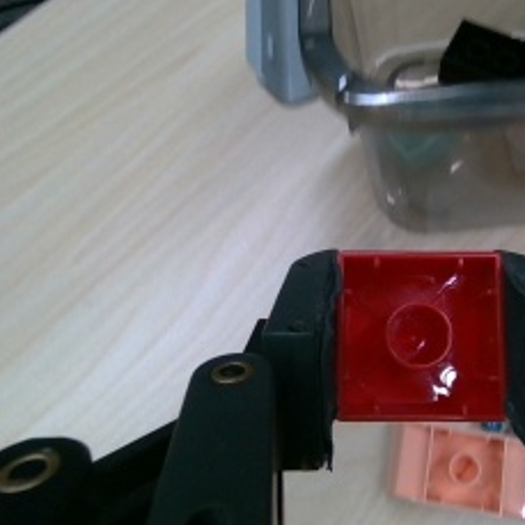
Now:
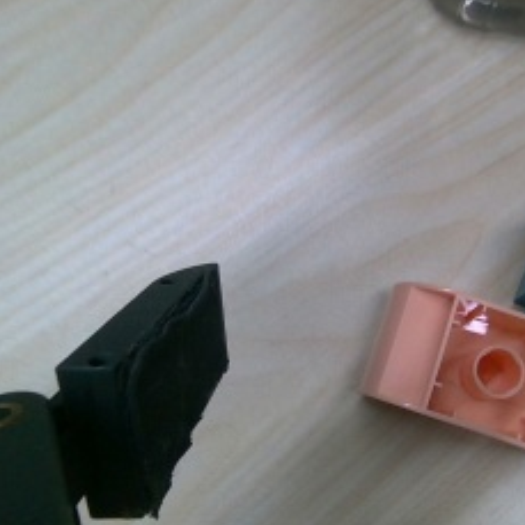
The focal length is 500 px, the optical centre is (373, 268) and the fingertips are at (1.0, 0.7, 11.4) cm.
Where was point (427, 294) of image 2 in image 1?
[415, 427]
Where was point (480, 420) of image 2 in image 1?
[459, 500]
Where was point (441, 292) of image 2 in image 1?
[422, 425]
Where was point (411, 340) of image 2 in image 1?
[410, 458]
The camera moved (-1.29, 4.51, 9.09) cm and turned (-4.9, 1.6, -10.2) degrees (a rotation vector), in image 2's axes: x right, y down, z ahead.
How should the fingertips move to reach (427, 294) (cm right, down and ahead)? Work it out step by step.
In image 1: (415, 427)
Lens distortion: small
Without the rotation = (415, 427) rotated by (4.9, -1.6, 10.2) degrees = (376, 385)
Parallax in y = 385 - 294 = 91 px
Pixels from centre = 385 - 268 = 117 px
Depth = (focal length × move down - pixels from centre × move ahead) / parallax = (500 × 4.51 - 117 × 9.09) / 91 = (2255 - 1063.53) / 91 = 1191.47 / 91 = 13.1 cm
Right of the camera = (x - centre x) × depth / focal length = (427 - 373) × 13.1 / 500 = 1.4 cm
Down from the camera = (y - centre y) × depth / focal length = (294 - 268) × 13.1 / 500 = 0.7 cm
Offset = (right, down, depth) - fingertips = (1.4, 0.7, 13.1) - (1.0, 0.7, 11.4) = (0.4, 0.0, 1.7) cm
Is that point where the fingertips would close? no
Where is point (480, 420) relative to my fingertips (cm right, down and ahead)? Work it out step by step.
In image 1: (459, 500)
Lens distortion: small
Without the rotation = (459, 500) rotated by (4.9, -1.6, 10.2) degrees = (405, 459)
Parallax in x = 405 - 480 = -75 px
Pixels from centre = 405 - 373 = 32 px
Depth = (focal length × move right - pixels from centre × move ahead) / parallax = (500 × (-1.29) - 32 × 9.09) / (-75) = (-645 - 290.88) / (-75) = -935.88 / (-75) = 12.5 cm
Right of the camera = (x - centre x) × depth / focal length = (480 - 373) × 12.5 / 500 = 2.7 cm
Down from the camera = (y - centre y) × depth / focal length = (420 - 268) × 12.5 / 500 = 3.8 cm
Offset = (right, down, depth) - fingertips = (2.7, 3.8, 12.5) - (1.0, 0.7, 11.4) = (1.7, 3.1, 1.1) cm
Is that point where the fingertips would close? no
